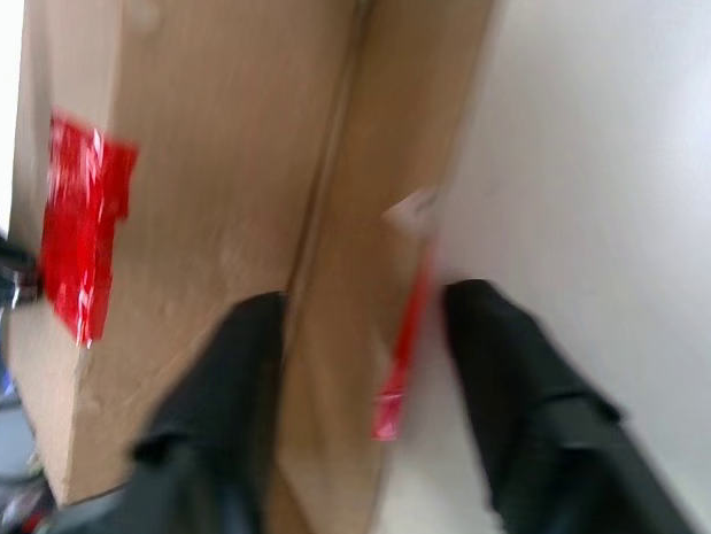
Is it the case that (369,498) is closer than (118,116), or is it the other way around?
(118,116)

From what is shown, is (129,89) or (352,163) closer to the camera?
(129,89)

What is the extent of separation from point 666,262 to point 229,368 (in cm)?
7.5

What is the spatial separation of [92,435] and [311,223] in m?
0.072

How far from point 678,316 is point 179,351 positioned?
0.331ft

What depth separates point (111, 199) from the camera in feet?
0.268

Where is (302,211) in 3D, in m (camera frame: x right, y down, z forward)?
(-0.014, -0.015, 0.120)

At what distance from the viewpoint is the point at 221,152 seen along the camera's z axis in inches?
3.82

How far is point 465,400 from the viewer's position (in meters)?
0.085

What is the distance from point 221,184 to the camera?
101 mm

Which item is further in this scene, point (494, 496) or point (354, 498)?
point (354, 498)

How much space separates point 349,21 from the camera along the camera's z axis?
0.364 ft

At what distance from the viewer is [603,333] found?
0.278 feet

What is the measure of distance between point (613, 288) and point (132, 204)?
9.1 cm

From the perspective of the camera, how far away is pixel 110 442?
10.2 cm

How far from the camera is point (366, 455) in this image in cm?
10.7

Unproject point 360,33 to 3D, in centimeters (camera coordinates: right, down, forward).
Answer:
(0.1, -5.9, 11.4)

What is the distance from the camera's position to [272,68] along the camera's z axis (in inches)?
3.99

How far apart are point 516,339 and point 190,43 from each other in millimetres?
76

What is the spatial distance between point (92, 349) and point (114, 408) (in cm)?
1.7

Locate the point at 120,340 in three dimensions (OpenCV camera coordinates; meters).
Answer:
(-0.049, 0.015, 0.094)
